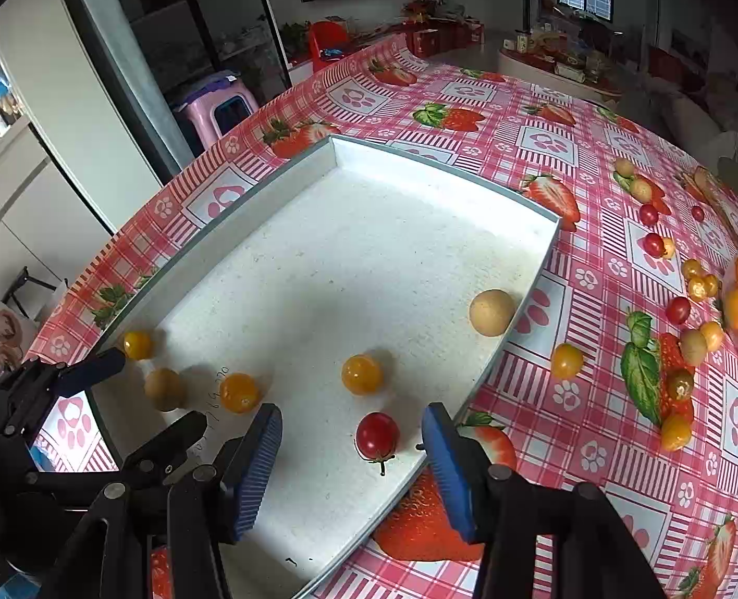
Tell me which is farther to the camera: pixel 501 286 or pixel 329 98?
pixel 329 98

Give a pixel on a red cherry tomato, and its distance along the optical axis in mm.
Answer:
[377,436], 133 mm

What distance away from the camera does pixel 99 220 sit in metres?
0.90

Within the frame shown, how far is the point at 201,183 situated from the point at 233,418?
0.22 metres

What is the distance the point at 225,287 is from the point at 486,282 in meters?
0.18

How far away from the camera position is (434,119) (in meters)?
0.35

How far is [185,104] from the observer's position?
3.198 feet

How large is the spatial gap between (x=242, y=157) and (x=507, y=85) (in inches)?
17.59

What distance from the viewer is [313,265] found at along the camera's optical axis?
220 mm

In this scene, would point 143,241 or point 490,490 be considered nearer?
point 490,490

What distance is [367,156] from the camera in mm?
265

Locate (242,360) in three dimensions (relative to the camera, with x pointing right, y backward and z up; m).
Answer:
(-0.078, -0.184, -0.037)

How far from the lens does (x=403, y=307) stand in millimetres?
194

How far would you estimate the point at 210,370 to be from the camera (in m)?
0.18

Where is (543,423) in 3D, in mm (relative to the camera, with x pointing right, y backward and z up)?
(98, -149, -66)

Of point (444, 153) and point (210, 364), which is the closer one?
point (210, 364)

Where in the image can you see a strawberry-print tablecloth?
(593,225)

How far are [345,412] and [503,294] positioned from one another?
0.11 meters

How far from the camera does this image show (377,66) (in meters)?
0.42
